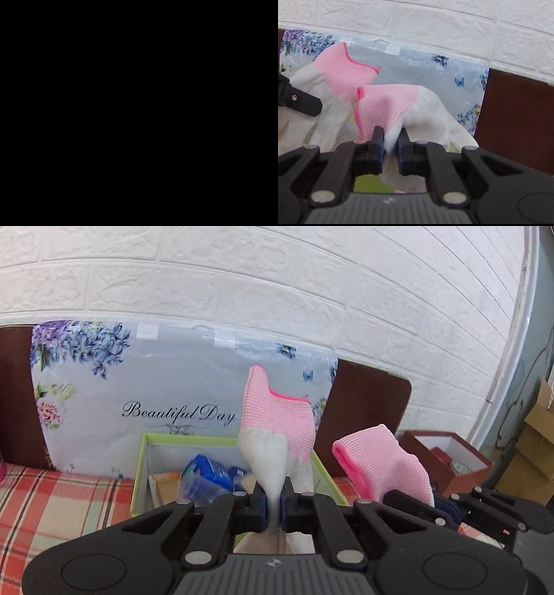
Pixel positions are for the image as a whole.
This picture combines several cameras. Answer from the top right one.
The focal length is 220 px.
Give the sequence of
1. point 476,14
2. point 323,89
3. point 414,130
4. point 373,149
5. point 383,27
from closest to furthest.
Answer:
point 373,149
point 414,130
point 323,89
point 476,14
point 383,27

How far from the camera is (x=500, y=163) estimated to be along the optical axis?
0.271ft

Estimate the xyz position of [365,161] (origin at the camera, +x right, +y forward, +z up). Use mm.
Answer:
(-21, 92, -21)

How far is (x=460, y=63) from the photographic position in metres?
0.397

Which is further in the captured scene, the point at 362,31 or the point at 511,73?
the point at 362,31

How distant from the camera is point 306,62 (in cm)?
46.2

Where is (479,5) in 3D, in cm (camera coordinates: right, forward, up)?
(12.3, 37.3, 19.2)

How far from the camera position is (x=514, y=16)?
363 millimetres

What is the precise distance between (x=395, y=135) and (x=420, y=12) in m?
0.342

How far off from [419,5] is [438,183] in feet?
1.305

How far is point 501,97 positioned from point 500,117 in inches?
1.55

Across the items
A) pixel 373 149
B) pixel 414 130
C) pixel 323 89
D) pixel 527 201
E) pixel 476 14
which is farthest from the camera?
pixel 476 14

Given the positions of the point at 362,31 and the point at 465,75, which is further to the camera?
the point at 362,31

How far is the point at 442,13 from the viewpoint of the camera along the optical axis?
0.393 m

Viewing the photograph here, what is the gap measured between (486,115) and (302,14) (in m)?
0.476

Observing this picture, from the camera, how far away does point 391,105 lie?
142mm

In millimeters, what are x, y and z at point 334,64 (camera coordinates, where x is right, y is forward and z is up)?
(-83, 215, 48)

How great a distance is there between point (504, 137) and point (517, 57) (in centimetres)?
15.4

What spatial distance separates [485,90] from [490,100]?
22 millimetres

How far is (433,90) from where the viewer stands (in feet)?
1.368

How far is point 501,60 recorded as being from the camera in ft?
1.296

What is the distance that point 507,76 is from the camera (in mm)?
382
